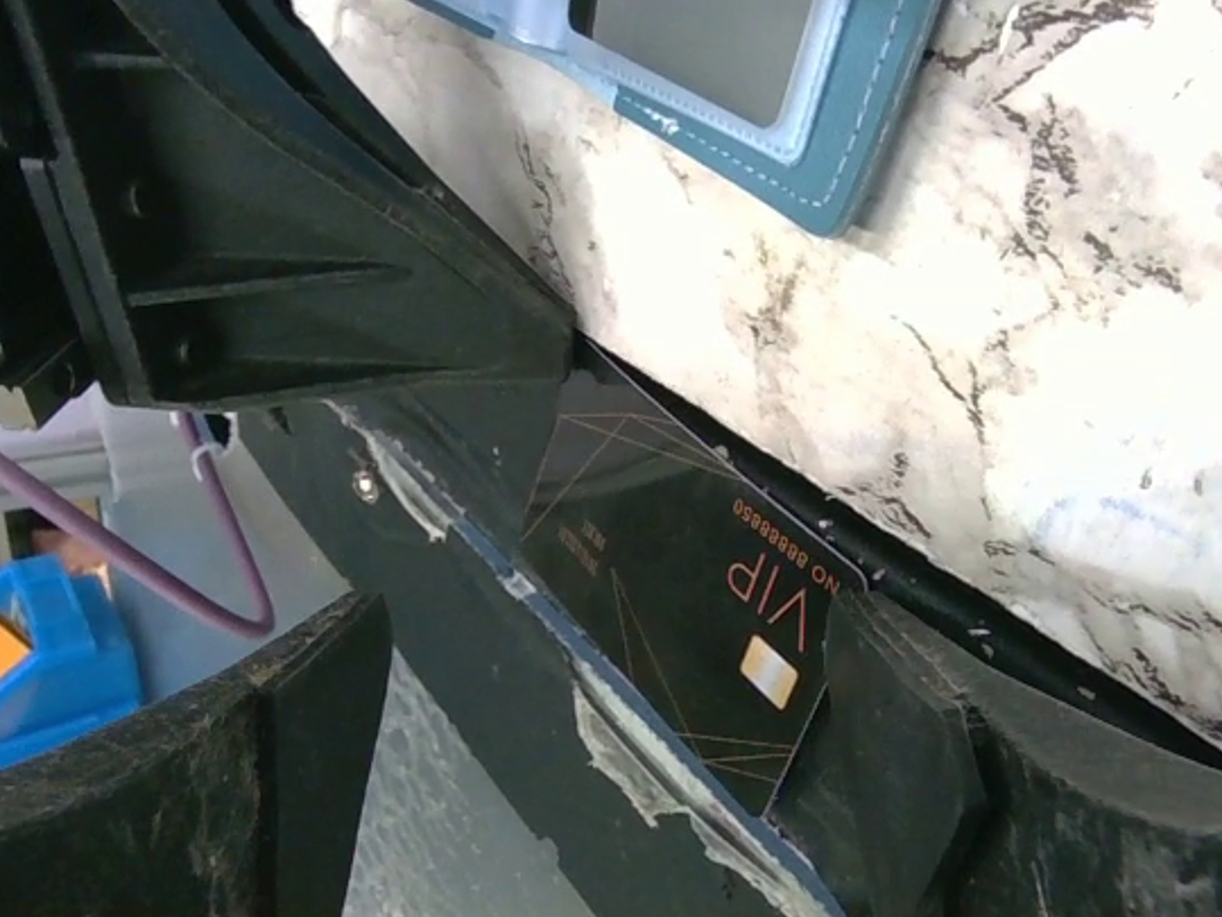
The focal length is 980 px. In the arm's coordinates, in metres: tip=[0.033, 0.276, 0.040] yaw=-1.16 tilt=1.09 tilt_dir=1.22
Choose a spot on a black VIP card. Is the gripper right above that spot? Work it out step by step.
Black VIP card: at (698, 580)
Going straight down, the gripper lands at: (757, 575)
Offset right in the image: about -0.015 m
Offset up in the image: about -0.005 m
Image right, in the arm's axes = (cos(yaw), sin(yaw)) = (cos(-1.16), sin(-1.16)) = (0.399, -0.917)
Image up, in the arm's axes = (-sin(yaw), cos(yaw)) = (0.917, 0.399)
Move = offset right * image right + offset up * image up = -0.015 * (0.399, -0.917) + (-0.005) * (0.917, 0.399) = (-0.011, 0.012) m
Target = tip + move = (0.033, 0.276) + (-0.011, 0.012) = (0.022, 0.288) m
Length of the move = sqrt((-0.011)^2 + 0.012^2) = 0.016 m
Lined up (within 0.02 m)? 0.016 < 0.02, so yes
